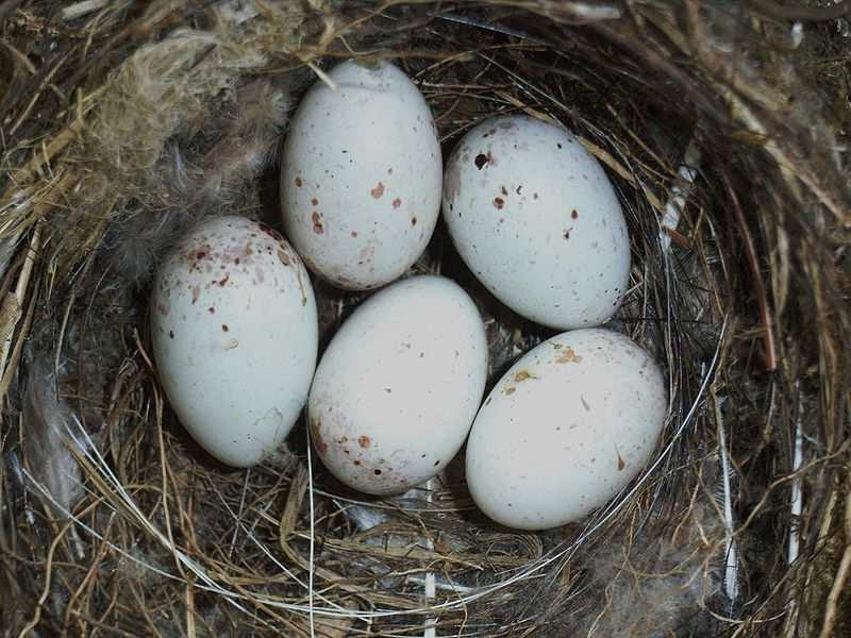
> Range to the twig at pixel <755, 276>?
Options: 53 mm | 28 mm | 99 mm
99 mm
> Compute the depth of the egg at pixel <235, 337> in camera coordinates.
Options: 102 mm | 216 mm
102 mm
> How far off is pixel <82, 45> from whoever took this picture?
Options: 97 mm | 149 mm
97 mm
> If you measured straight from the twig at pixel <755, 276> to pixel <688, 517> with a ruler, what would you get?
20 mm
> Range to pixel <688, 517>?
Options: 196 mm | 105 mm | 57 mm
105 mm
